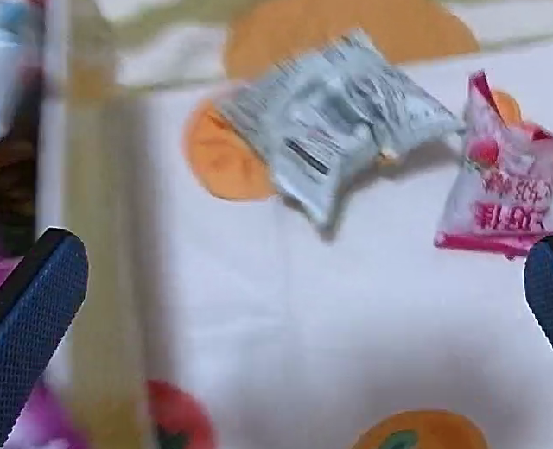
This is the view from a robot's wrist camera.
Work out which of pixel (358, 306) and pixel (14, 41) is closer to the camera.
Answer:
pixel (14, 41)
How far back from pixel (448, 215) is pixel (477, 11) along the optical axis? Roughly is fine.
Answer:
about 251 mm
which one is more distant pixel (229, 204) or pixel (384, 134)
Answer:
pixel (229, 204)
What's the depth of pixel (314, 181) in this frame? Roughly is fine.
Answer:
about 290 mm
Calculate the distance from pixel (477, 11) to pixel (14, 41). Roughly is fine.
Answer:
about 538 mm
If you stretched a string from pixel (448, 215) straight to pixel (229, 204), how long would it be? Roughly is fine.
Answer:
about 136 mm
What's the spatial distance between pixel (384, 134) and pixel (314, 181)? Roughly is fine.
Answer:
about 46 mm
